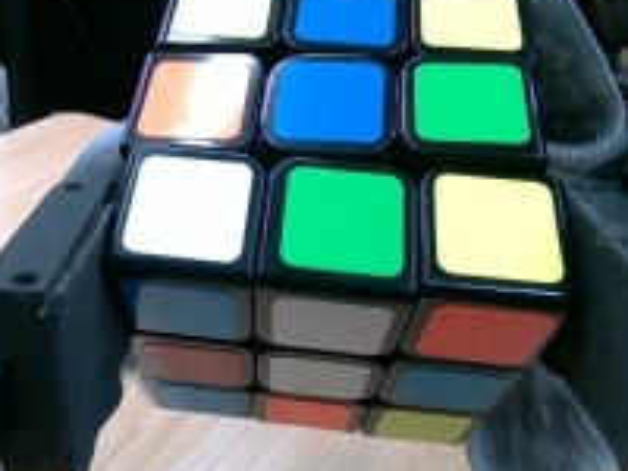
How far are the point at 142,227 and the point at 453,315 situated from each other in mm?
41

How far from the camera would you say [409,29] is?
0.107m

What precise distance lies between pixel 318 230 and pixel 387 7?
0.044 metres

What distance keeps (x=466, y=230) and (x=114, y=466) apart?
0.831 ft

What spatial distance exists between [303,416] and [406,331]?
0.147ft

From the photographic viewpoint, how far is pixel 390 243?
8.7cm

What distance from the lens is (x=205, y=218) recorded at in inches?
3.47

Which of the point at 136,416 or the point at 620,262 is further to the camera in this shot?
the point at 136,416

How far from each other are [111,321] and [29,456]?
20mm

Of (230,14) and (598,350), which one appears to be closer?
(598,350)

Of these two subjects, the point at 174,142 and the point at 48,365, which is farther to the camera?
the point at 174,142

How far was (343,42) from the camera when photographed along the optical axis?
0.104m

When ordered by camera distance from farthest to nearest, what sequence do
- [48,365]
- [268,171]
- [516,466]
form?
[516,466] > [268,171] > [48,365]

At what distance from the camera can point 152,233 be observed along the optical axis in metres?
0.087

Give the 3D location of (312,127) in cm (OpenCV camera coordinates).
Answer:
(0.0, -1.5, 9.5)

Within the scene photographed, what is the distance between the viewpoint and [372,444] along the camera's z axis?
0.326 meters

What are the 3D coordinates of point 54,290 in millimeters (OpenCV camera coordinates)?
(-28, 6, 73)

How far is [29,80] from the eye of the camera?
1.442 m

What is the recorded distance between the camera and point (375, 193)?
0.090 metres

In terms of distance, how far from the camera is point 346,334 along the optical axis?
9.3cm

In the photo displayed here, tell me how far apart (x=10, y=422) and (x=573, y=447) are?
0.141 metres

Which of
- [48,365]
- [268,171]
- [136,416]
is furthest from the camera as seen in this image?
[136,416]

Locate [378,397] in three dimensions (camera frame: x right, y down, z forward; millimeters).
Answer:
(10, 26, 114)
